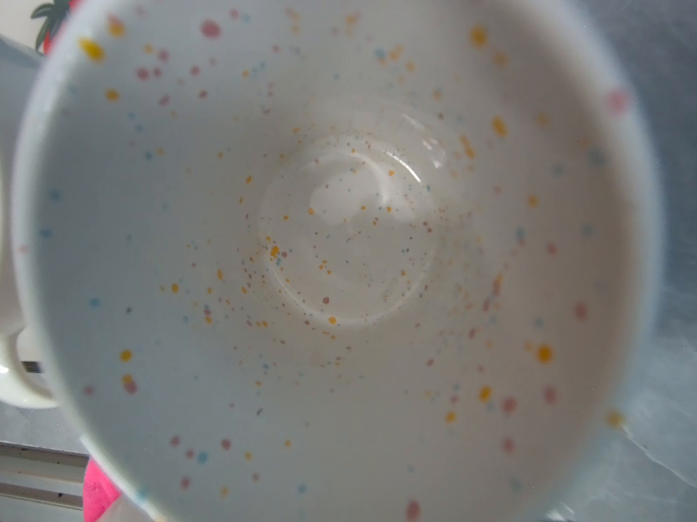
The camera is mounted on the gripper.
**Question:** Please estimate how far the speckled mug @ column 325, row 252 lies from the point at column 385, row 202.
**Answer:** They're about 2.9cm apart.

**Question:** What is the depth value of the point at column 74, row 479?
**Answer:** 18.1cm from the camera.

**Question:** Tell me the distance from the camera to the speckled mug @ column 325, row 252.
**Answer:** About 11.5cm from the camera.

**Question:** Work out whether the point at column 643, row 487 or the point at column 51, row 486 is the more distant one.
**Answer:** The point at column 51, row 486 is the farther one.

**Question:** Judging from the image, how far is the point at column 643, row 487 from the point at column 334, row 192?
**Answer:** Best guess: 17.8cm.

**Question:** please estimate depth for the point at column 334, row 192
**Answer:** Roughly 11.2cm from the viewpoint.

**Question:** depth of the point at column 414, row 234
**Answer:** Somewhere near 11.1cm.

